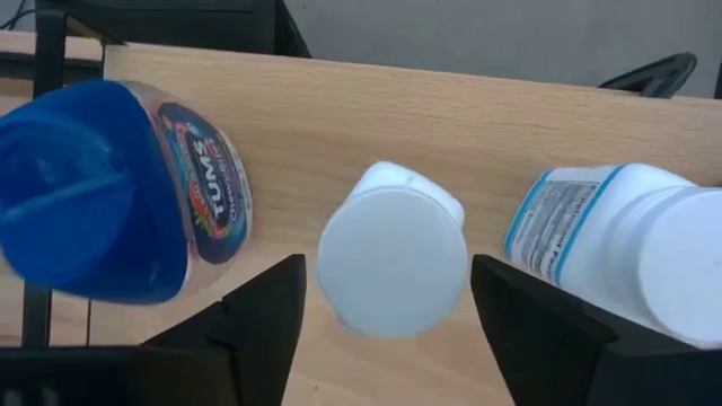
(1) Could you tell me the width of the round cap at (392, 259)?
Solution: 3.6 centimeters.
